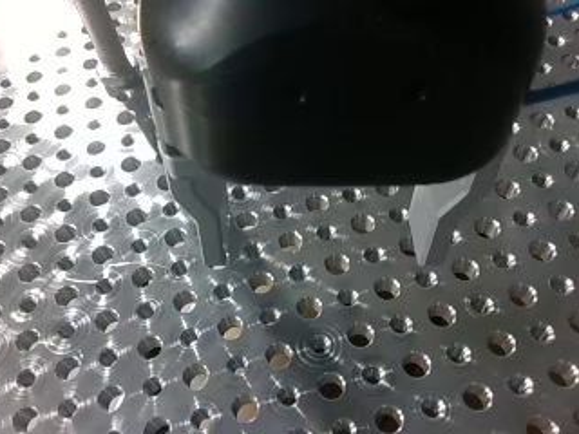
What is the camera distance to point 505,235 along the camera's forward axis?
0.202 metres

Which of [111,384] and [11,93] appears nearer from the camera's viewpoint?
[111,384]

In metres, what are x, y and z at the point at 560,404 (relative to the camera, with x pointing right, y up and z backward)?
(0.082, -0.057, -0.168)

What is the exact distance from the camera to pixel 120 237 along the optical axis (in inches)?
8.45

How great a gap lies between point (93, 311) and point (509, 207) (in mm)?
159

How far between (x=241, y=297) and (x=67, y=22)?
0.632 ft

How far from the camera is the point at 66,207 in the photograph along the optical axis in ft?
0.740

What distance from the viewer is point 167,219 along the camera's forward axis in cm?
21.8

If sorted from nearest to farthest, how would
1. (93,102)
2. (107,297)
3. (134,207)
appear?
(107,297) < (134,207) < (93,102)

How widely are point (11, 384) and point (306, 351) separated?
0.101 meters

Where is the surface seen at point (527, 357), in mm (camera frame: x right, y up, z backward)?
(76, -45, -177)

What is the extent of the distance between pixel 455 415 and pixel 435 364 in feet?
0.054

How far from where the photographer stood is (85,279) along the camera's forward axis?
20.5cm

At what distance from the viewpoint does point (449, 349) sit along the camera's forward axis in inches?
7.13

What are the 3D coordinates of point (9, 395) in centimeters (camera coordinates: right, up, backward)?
(-9.4, -6.0, -18.2)

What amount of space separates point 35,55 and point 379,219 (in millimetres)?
197

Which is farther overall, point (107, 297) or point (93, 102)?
point (93, 102)

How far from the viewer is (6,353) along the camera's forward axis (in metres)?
0.191

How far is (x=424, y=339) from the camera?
183 millimetres

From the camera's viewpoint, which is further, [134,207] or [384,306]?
[134,207]

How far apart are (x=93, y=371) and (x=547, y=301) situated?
0.155 m

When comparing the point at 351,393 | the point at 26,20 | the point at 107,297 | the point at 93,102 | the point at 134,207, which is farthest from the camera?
the point at 26,20

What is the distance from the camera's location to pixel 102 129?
0.249 metres
